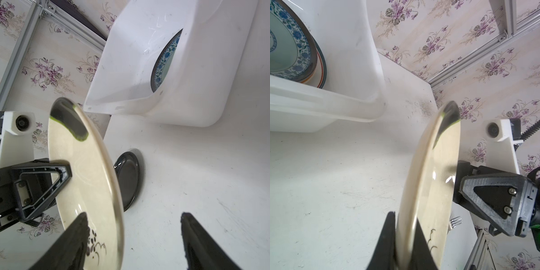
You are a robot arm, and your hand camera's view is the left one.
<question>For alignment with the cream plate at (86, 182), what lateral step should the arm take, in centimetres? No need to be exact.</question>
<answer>5 left</answer>
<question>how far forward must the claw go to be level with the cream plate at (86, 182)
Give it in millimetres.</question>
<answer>56</answer>
